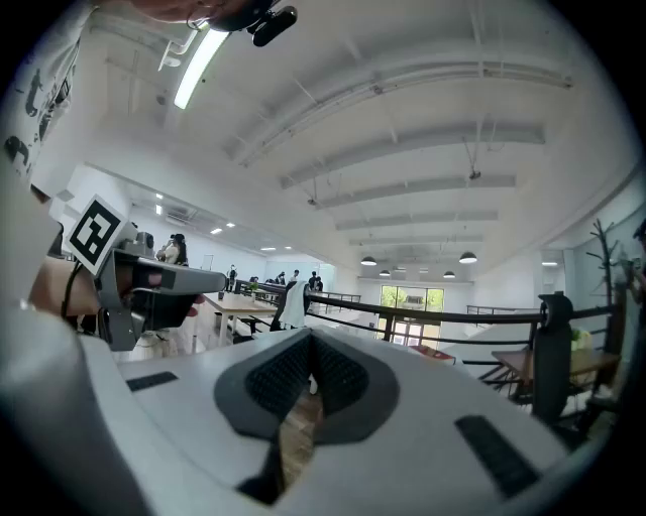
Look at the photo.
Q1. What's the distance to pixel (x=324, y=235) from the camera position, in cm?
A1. ~552.7 centimeters.

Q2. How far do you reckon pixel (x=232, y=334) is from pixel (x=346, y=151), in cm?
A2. ~424.3 centimeters.

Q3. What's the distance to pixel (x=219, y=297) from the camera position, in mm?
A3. ~1864 millimeters.

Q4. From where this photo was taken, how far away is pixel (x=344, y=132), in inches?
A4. ~90.9 inches.

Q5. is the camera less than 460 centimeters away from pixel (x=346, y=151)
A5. Yes.

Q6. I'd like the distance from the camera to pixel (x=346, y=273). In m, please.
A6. ~6.618 meters.

